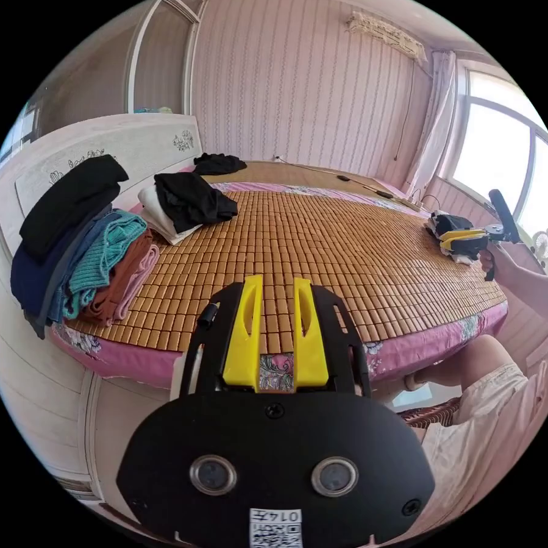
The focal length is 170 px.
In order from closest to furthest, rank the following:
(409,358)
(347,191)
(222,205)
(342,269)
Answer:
(409,358) → (342,269) → (222,205) → (347,191)

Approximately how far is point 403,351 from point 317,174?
1633mm

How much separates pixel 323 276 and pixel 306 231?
25.0 centimetres

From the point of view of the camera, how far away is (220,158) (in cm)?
141.9

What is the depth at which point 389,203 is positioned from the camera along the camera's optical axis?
1.140 metres

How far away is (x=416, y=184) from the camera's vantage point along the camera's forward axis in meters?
1.570

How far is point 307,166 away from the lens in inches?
67.58

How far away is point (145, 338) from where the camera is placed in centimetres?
31.3

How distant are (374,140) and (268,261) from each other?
2.304 meters

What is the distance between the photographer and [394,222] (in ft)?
2.810

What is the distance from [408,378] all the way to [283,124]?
97.58 inches

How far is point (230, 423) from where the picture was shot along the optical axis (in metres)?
0.042

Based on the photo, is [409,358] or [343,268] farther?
[343,268]

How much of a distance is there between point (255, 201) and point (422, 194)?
230.6cm

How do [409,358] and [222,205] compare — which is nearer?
[409,358]

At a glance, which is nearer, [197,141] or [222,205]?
[222,205]

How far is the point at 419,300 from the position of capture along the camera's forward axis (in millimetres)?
435

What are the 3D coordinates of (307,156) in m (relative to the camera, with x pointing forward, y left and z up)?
(1.757, -0.384, 1.396)

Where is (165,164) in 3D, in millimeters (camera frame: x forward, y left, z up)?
(1065, 882, 877)

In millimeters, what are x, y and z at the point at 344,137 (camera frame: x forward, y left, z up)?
(1563, -820, 1633)

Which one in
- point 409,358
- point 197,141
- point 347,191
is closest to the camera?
point 409,358

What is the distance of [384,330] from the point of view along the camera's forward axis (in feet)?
1.198

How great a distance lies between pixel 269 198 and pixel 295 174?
735 millimetres
